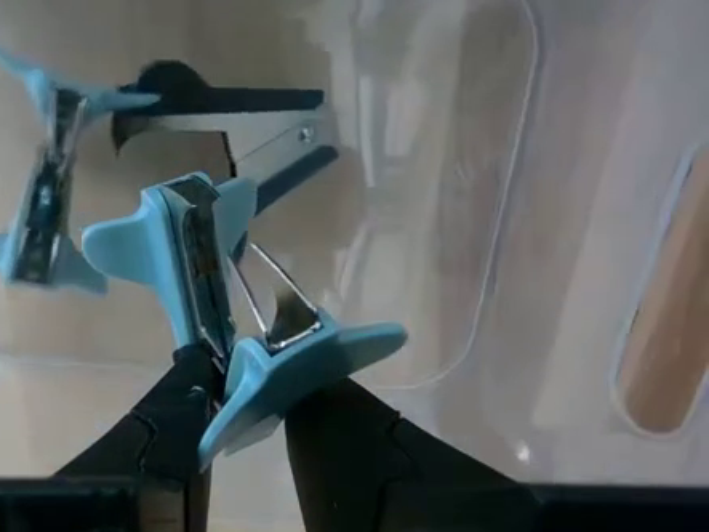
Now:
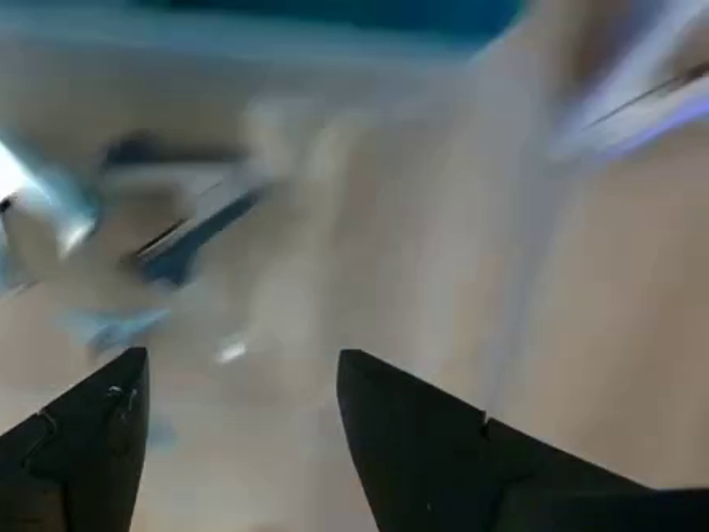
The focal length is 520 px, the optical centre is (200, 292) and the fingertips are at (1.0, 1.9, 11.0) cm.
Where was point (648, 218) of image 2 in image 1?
out of view
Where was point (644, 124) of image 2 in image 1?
out of view
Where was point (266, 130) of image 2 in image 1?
[335, 59]
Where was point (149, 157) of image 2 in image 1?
[181, 96]
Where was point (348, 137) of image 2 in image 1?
[456, 50]
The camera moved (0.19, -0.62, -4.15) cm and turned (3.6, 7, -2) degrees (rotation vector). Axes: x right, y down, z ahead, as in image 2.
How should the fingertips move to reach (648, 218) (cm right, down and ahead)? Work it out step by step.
Match in image 1: out of view, so can't triangulate
Estimated depth ≈ 19.1 cm
Right of the camera ≈ 16.7 cm
Down from the camera ≈ -2.8 cm
From the fingertips = (right, down, depth) - fingertips = (16.7, -2.8, 19.1) - (1.0, 1.9, 11.0) = (15.7, -4.7, 8.1) cm
Between the fingers? no
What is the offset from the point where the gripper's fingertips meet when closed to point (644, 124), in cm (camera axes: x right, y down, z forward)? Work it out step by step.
Match in image 1: out of view, so can't triangulate
Estimated depth ≈ 16.8 cm
Right of the camera ≈ 14.5 cm
Down from the camera ≈ -5.5 cm
From the fingertips = (right, down, depth) - fingertips = (14.5, -5.5, 16.8) - (1.0, 1.9, 11.0) = (13.5, -7.4, 5.8) cm
Between the fingers? no
